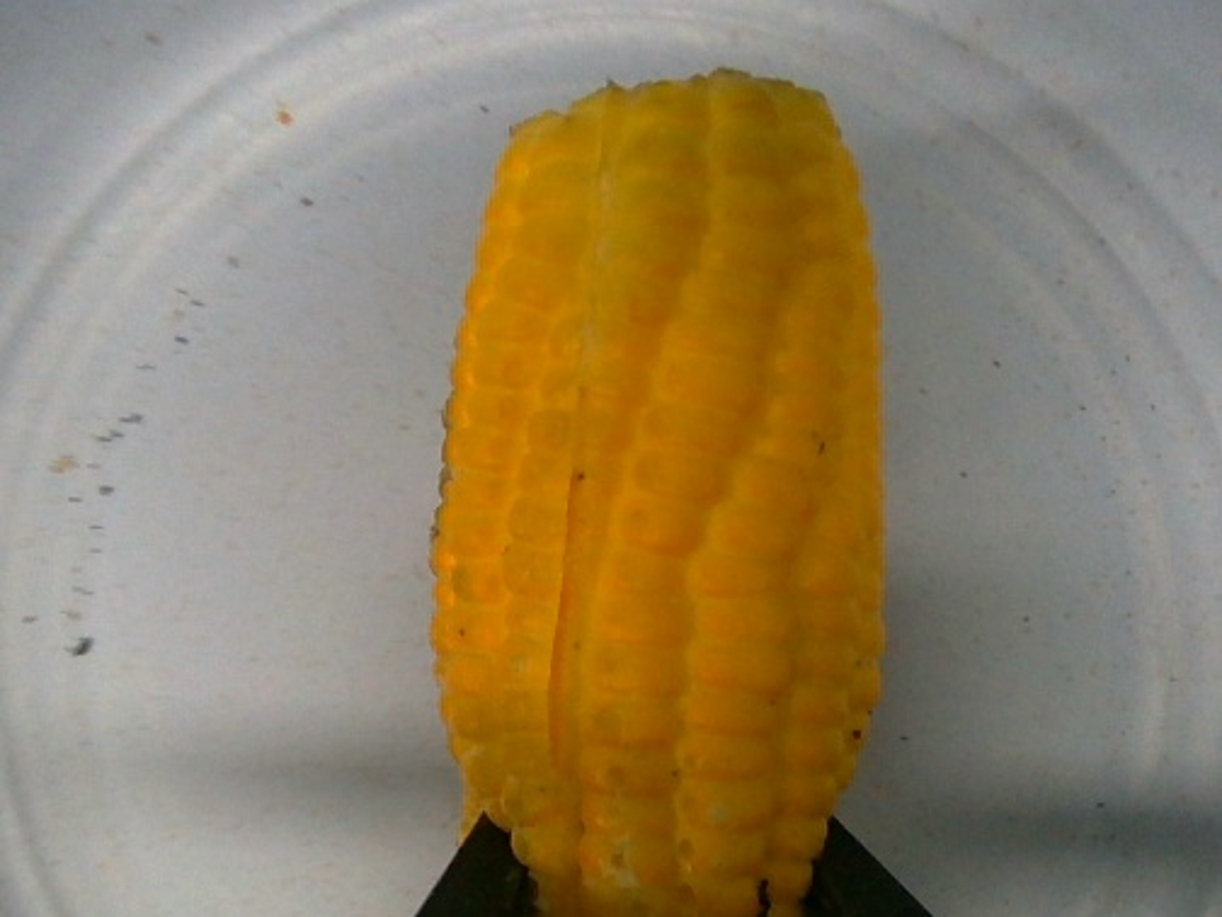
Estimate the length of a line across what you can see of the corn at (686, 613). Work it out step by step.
Actual span ≈ 3.9 cm
Edge pixels: (435, 613), (878, 613)
Span in the image = 878 - 435 = 443 px
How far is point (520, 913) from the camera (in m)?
0.08
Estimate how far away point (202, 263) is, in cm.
13.6
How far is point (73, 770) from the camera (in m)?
0.14
